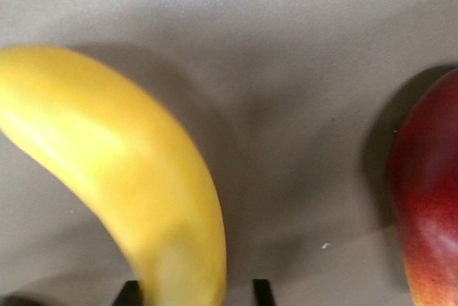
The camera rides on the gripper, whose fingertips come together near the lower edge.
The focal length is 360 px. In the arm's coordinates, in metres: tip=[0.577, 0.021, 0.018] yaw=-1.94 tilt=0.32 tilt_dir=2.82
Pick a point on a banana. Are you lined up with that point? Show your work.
Banana: at (75, 116)
Going straight down, the gripper lands at: (198, 299)
Gap right in the picture ~ -0.031 m
Gap up in the picture ~ 0.093 m
Picture right, in the arm's axes = (cos(yaw), sin(yaw)) = (cos(-1.94), sin(-1.94)) = (-0.361, -0.933)
Picture up, in the arm's axes = (-sin(yaw), cos(yaw)) = (0.933, -0.361)
Move = gap right * picture right + gap up * picture up = -0.031 * (-0.361, -0.933) + 0.093 * (0.933, -0.361) = (0.098, -0.005) m
Target = tip + move = (0.577, 0.021) + (0.098, -0.005) = (0.675, 0.016) m
Length of the move = sqrt(0.098**2 + (-0.005)**2) = 0.098 m
Lined up (within 0.02 m)? 0.098 >= 0.02, so no
